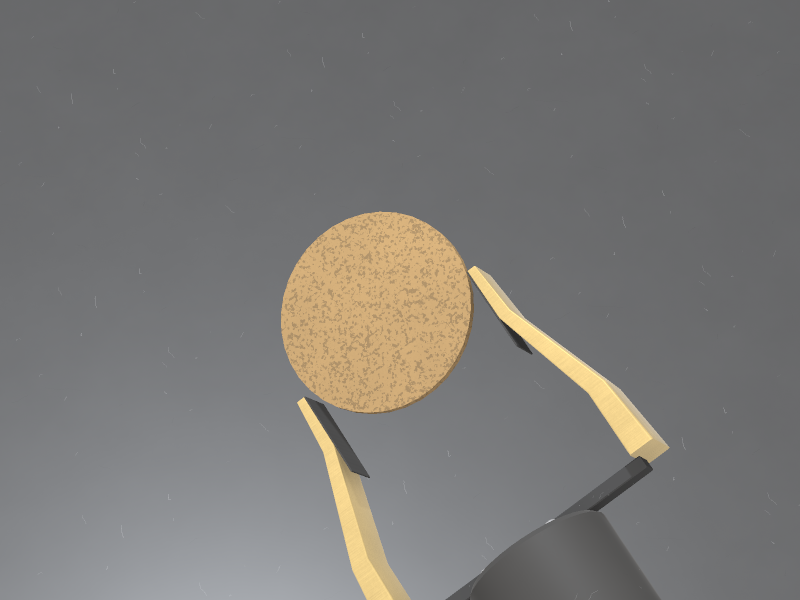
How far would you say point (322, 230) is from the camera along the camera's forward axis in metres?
2.13

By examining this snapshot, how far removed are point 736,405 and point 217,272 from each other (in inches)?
17.11

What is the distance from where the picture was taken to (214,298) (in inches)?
82.37

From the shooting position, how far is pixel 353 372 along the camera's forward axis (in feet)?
3.74

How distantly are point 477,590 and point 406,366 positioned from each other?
111 millimetres

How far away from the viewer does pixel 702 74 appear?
7.259 feet

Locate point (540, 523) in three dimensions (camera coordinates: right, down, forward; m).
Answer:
(0.107, 0.170, 1.960)

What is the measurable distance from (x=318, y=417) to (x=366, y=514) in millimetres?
47

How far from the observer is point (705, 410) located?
2014 mm

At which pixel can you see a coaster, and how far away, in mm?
(377, 312), 1142 mm

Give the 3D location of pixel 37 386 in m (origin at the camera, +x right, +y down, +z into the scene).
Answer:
(-0.287, 0.069, 2.048)

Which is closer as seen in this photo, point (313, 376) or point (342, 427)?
point (313, 376)

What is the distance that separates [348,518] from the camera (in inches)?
43.97

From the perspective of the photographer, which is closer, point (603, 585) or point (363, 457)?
point (603, 585)

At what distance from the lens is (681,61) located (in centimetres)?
222.2

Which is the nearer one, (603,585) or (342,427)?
(603,585)

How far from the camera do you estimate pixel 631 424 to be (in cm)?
107.7

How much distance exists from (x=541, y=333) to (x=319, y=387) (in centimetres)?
10.8
